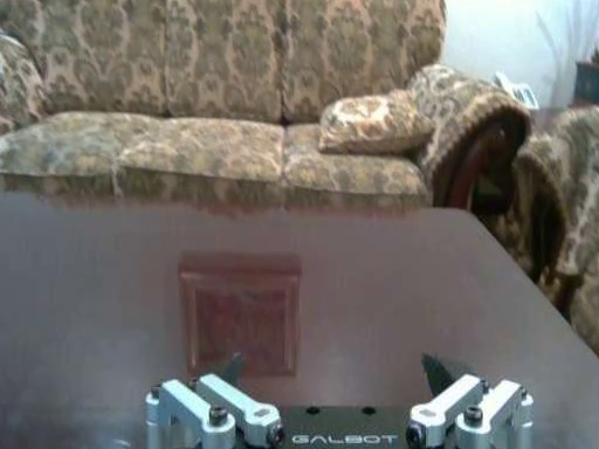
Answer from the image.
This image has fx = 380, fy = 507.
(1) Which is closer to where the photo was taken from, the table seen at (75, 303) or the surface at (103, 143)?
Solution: The table seen at (75, 303) is nearer.
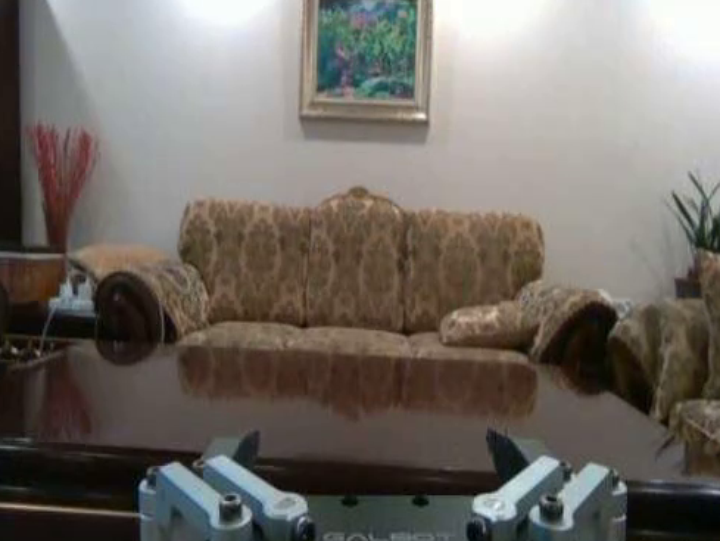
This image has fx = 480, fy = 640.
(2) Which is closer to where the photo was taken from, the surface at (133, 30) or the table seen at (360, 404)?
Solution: The table seen at (360, 404) is nearer.
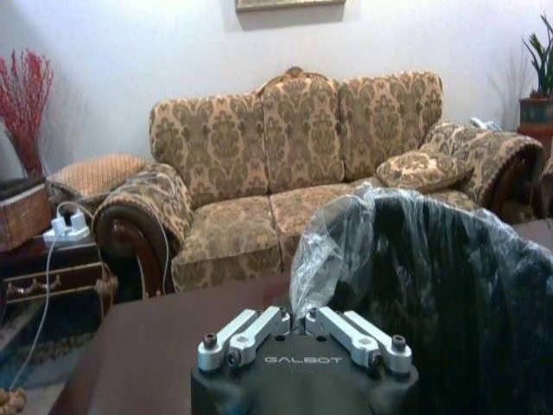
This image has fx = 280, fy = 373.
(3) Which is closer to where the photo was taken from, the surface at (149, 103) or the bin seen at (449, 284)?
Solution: The bin seen at (449, 284) is nearer.
